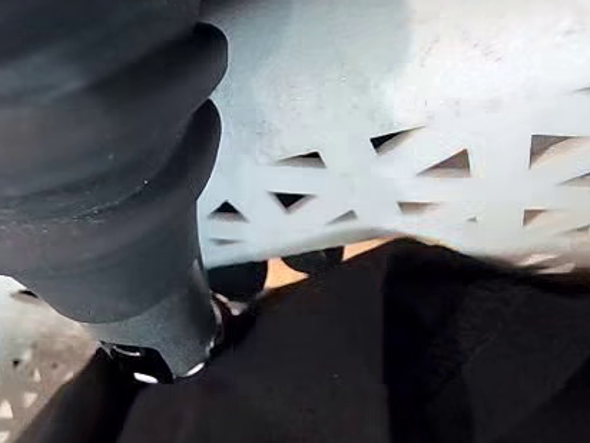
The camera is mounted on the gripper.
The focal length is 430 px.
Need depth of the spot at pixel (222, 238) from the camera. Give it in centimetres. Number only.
10.7
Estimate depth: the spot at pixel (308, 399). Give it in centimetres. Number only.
9.0
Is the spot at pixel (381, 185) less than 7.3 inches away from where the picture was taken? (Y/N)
Y.
